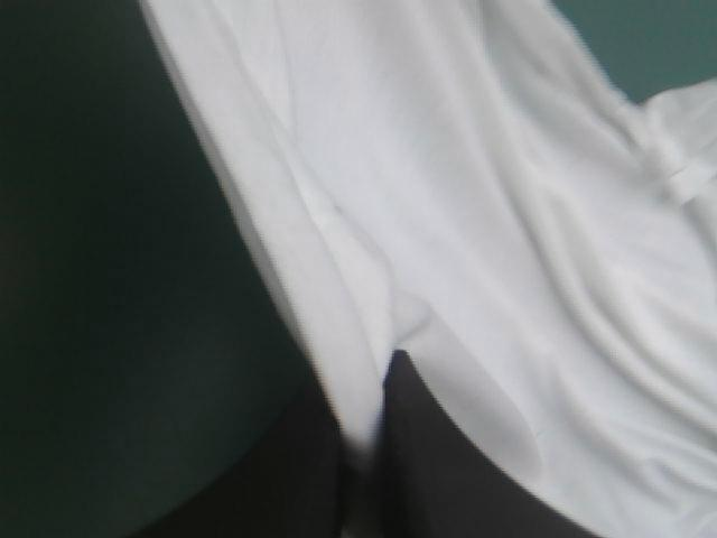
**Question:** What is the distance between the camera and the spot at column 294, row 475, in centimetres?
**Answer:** 7.2 centimetres

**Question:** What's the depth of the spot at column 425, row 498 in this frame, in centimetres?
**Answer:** 6.7 centimetres

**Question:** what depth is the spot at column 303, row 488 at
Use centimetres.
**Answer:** 7.0 centimetres

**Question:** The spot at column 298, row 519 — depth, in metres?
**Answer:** 0.062 metres

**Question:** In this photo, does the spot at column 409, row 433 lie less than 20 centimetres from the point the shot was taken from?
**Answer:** yes

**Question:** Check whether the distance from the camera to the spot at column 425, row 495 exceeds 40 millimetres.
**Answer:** yes

